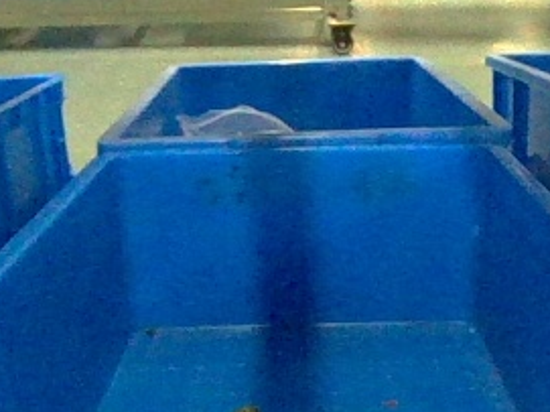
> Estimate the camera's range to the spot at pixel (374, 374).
632 mm
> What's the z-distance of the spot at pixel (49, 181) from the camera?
1060 mm
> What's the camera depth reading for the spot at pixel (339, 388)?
617 mm
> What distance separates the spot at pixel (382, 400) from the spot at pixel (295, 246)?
160 mm
